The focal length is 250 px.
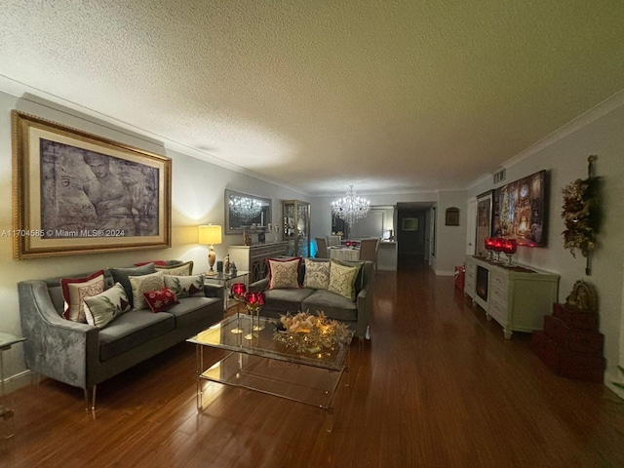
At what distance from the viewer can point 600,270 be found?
2.32m

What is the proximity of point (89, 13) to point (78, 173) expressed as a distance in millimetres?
1704

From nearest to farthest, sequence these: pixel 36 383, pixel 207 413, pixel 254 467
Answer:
pixel 254 467 → pixel 207 413 → pixel 36 383

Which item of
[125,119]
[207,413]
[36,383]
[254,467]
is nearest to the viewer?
[254,467]

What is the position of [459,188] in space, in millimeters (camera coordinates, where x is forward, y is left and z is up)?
(6898, -4035, 1239)

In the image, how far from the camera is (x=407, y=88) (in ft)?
6.61

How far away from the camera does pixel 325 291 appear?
3.41 m

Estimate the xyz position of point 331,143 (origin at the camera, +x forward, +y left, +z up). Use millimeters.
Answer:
(3385, -268, 1209)

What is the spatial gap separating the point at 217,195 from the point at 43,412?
3.26 m

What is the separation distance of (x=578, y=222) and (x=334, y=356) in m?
2.60

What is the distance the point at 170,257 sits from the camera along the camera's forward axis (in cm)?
353

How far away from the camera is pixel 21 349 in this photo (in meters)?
2.12

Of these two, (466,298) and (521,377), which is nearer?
(521,377)

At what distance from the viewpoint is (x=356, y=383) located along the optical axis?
2.21 m

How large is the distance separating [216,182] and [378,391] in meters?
3.86

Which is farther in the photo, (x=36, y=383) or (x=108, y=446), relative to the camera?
(x=36, y=383)

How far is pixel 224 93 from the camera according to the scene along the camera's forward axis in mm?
2146

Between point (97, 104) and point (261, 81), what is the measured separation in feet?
5.64

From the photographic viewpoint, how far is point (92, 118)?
262cm

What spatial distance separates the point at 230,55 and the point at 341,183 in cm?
499

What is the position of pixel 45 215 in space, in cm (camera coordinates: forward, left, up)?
(228, 240, 16)

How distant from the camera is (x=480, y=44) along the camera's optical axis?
5.00 ft

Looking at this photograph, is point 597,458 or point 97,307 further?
point 97,307
